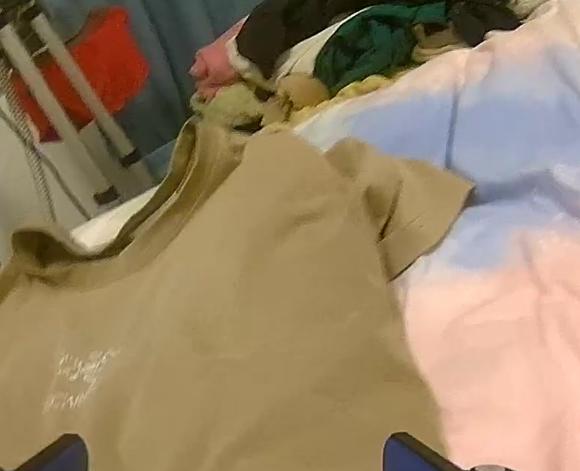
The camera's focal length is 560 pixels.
Point column 10, row 325 is how far from the camera? Roughly is fine. Looking through the camera, point column 10, row 325 is about 42 cm away.
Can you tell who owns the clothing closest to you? No, I can't tell who owns it.
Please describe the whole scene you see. A tan shirt with small white lettering is spread out in front of me, next to soft pink and blue fabric. Behind it is a pile of crumpled cloth in green, black, pink, yellow and other colours. At the upper left there are metal bars, something red and a blue backdrop.
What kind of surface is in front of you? A soft, bed-like surface with a pink and blue cover.
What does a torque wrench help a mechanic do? It helps tighten a bolt or nut to a specific torque.
i need the depth for the point at column 18, row 40
Roughly is fine. The distance from the camera to the point at column 18, row 40 is 90 cm.
For point column 91, row 307 and point column 207, row 53, which is farther from the camera? Ranking point column 91, row 307 and point column 207, row 53 by depth, the farther comes out as point column 207, row 53.
Camera-to-tan T-shirt at column 213, row 332 range? Roughly is fine. From the viewpoint of this photo, the tan T-shirt at column 213, row 332 is 30 cm away.
